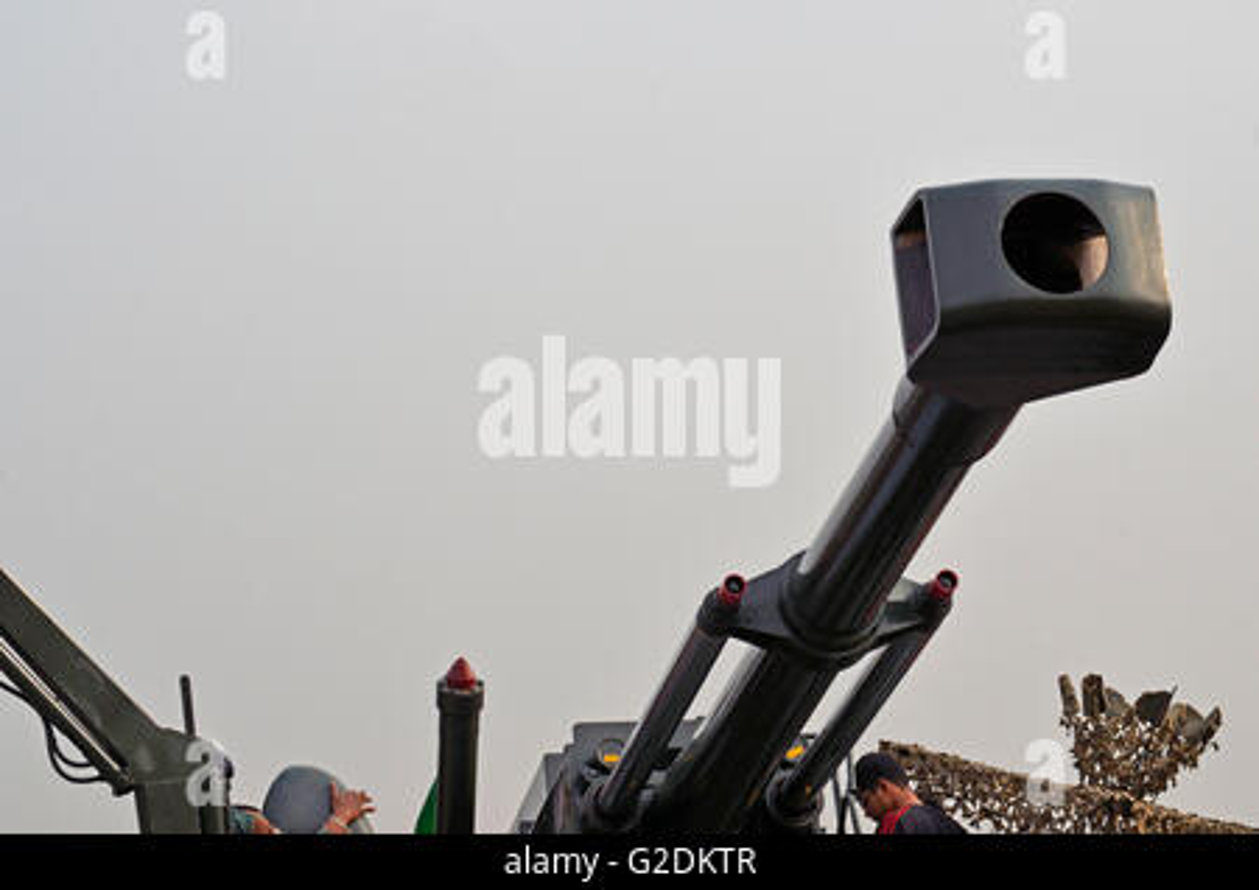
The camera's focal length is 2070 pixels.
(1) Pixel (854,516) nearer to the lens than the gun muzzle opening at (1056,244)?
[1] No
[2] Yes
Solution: [1] No
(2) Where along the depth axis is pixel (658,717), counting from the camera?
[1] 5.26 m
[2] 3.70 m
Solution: [1] 5.26 m
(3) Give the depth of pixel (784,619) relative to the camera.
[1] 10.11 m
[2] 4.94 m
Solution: [2] 4.94 m
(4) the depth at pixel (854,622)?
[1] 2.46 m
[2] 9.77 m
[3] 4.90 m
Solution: [3] 4.90 m
